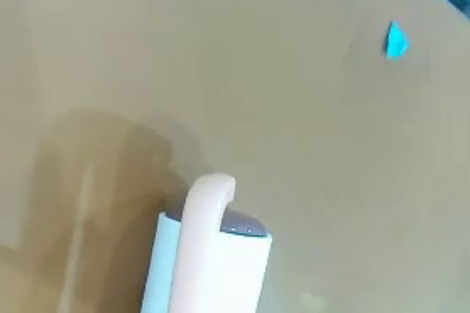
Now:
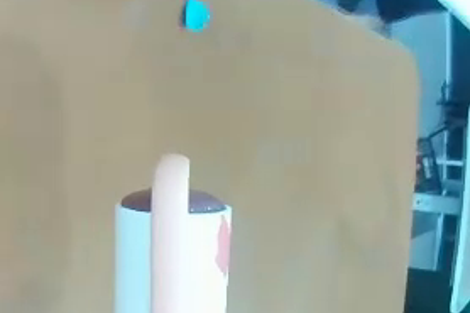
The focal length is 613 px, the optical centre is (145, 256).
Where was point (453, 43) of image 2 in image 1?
out of view
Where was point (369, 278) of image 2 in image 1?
out of view
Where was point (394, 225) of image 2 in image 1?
out of view
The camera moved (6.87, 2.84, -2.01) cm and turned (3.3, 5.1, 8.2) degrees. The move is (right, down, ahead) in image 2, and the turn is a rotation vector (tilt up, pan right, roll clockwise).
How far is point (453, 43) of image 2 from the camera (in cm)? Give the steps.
Match in image 1: out of view, so can't triangulate
Depth by eye ≈ 403.4 cm
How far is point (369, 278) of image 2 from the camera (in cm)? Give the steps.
Match in image 1: out of view, so can't triangulate
Depth by eye ≈ 72.0 cm
